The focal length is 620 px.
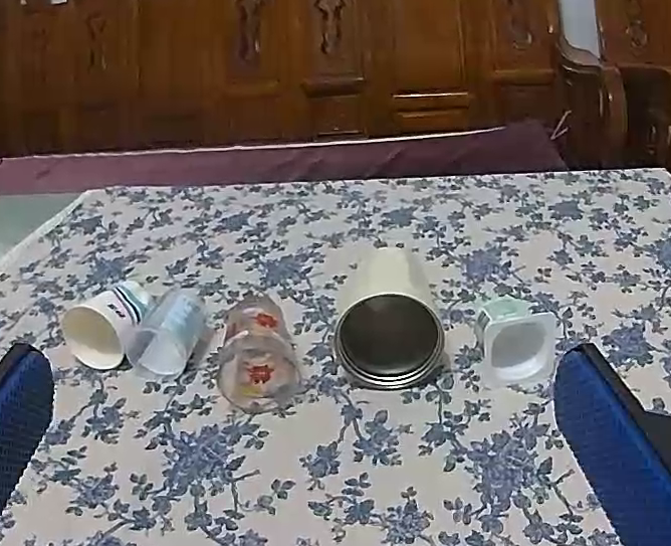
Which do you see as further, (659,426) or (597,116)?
(597,116)

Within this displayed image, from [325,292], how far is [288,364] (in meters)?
0.161

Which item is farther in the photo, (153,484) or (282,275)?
(282,275)

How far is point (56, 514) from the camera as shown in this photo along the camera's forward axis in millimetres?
407

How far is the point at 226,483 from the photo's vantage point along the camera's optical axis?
440 mm

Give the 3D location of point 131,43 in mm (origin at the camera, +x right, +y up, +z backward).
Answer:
(-591, 650, -1626)

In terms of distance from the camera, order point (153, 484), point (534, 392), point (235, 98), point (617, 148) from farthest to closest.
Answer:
point (235, 98) → point (617, 148) → point (534, 392) → point (153, 484)

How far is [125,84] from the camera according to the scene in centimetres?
166.0

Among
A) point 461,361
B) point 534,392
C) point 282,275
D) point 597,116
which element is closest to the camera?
point 534,392

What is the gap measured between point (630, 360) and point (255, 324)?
1.095 feet

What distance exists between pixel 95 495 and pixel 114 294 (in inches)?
8.92

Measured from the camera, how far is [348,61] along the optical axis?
153.1cm

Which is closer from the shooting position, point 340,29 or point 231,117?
point 340,29

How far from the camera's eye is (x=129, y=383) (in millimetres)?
554

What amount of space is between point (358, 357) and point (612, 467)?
0.429 metres

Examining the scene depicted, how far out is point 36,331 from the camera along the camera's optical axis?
0.642 metres

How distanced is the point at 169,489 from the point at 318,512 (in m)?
0.115

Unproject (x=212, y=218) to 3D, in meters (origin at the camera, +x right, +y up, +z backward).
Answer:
(-0.180, 0.078, -0.892)

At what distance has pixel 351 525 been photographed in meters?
0.398

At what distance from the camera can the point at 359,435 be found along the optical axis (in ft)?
1.562

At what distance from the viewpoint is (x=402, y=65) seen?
150.9 cm

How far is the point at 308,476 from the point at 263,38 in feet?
4.482

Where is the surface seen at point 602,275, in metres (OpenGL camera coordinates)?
(0.294, -0.010, -0.641)
